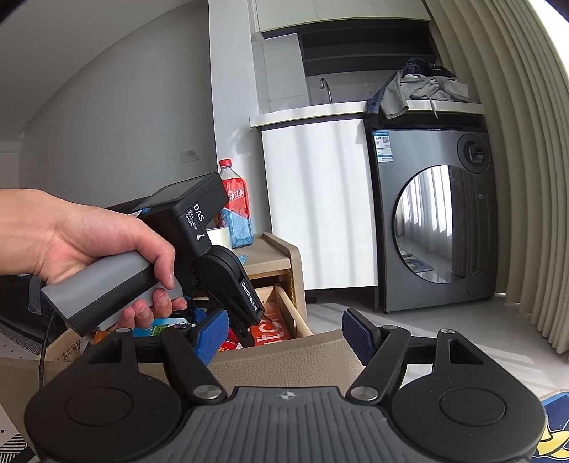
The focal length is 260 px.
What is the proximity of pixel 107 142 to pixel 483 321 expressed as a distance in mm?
3033

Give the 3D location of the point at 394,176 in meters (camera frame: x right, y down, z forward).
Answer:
(0.448, -0.312, 0.987)

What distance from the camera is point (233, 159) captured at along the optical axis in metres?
1.27

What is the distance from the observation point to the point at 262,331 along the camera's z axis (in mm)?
363

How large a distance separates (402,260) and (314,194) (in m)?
0.47

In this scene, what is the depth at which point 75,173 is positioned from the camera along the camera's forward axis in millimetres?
2094

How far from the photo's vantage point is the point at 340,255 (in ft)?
3.80

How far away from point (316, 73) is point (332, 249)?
48.55 inches

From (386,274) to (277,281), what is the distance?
0.75 meters

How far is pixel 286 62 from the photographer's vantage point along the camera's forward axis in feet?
4.41

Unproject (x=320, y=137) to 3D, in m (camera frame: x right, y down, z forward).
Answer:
(0.153, -0.496, 1.065)

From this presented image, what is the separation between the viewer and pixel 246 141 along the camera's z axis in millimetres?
1245

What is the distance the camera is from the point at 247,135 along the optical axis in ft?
4.07

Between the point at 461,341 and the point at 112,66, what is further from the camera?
the point at 112,66

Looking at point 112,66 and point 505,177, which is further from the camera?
point 112,66

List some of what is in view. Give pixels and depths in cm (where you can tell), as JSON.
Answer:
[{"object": "washer door", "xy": [441, 224], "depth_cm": 98.5}, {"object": "curtains", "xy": [516, 171]}]

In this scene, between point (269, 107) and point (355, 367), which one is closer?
point (355, 367)

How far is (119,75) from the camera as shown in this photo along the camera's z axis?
1767 mm
